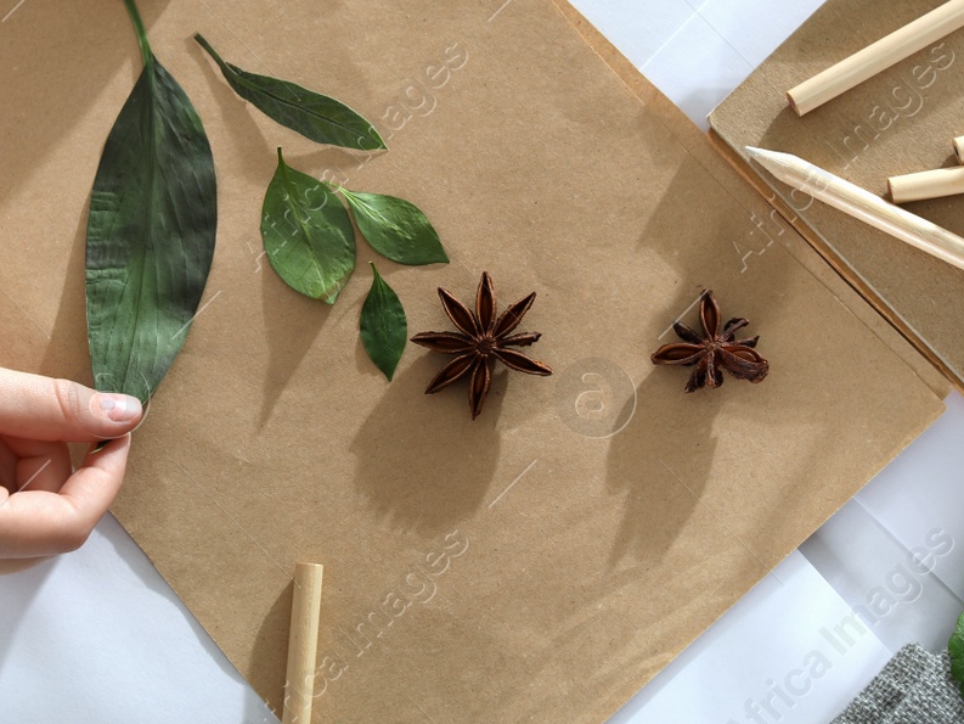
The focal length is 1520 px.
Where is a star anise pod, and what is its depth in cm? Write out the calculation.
Location: (482, 342)
Edges: (427, 391), (534, 295)
Apparent size = √((534 - 427)² + (391 - 295)²) = 144 px
True size ≈ 4.0 cm
Depth = focal length × true size / apparent size = 1520 × 4.0 / 144 = 42.2 cm
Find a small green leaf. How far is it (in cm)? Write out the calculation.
Location: (148, 230)
Edges: (134, 1), (134, 394)
Apparent size = 394 - 1 = 393 px
True size ≈ 11.2 cm
Depth = focal length × true size / apparent size = 1520 × 11.2 / 393 = 43.3 cm
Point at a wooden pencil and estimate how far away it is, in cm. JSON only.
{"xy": [907, 229], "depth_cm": 42.3}
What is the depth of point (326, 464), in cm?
42.5
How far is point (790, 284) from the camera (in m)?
0.43
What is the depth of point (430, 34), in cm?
43.6
